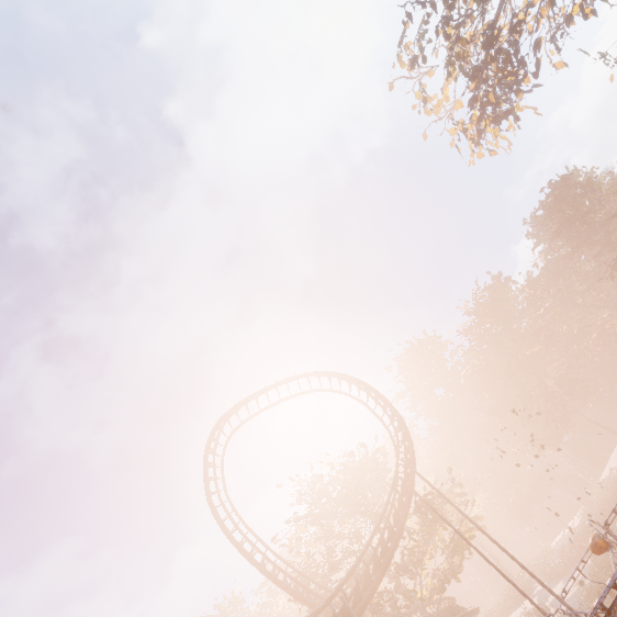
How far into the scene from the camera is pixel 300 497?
113ft

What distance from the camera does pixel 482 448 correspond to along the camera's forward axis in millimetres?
61298

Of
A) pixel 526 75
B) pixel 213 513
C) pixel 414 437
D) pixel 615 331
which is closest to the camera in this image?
pixel 213 513

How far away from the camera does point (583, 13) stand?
68.5 feet

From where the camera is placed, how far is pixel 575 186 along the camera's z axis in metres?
49.1

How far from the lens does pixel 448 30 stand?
2247 cm

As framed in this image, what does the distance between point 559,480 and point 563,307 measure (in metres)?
29.8

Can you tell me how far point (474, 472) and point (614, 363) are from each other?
4489cm

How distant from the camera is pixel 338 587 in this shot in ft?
49.1

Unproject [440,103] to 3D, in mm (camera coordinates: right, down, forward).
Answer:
(9716, -14954, 25166)

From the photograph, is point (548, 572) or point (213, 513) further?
point (548, 572)

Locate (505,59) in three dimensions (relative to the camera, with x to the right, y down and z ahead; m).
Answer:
(12.81, -16.10, 22.16)

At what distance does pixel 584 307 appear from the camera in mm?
60294

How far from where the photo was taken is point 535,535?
2915 inches

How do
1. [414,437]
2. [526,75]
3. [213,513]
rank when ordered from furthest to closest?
[414,437] → [526,75] → [213,513]

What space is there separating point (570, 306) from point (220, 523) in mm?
66785

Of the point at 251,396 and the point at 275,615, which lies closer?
the point at 251,396

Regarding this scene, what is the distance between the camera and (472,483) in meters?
55.6

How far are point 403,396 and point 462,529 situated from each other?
43951 mm

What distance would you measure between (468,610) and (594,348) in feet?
223

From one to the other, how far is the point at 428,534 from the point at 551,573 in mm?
26822

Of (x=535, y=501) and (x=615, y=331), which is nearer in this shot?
(x=535, y=501)

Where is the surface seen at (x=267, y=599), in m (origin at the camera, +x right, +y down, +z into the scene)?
(-7.04, 50.98, 62.50)
